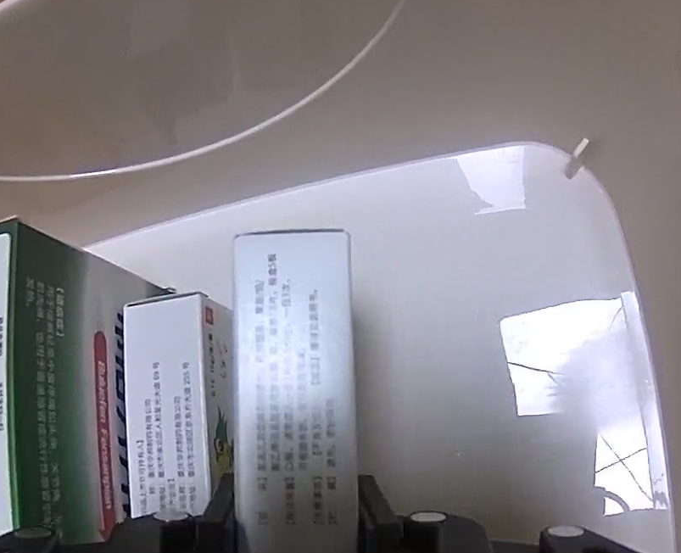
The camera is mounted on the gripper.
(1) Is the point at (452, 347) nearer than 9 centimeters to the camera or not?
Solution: Nope
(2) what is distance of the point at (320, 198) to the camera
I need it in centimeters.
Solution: 24.1 centimeters
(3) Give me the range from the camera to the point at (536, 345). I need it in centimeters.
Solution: 20.5 centimeters
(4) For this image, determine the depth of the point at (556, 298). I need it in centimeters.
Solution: 20.7 centimeters
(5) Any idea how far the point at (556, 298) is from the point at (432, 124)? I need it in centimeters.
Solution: 7.5 centimeters
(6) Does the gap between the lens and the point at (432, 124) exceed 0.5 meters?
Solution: Nope
